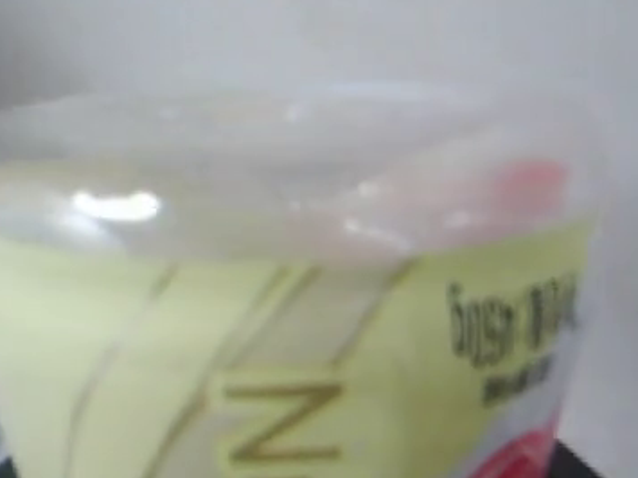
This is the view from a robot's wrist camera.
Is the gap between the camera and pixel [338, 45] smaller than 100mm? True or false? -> False
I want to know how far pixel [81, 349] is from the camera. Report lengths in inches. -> Somewhere near 2.8in.
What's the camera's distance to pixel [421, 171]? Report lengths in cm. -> It's about 17.6cm away.
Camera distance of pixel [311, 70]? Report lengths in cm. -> It's 17.4cm away.
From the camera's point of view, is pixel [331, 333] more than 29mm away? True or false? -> True
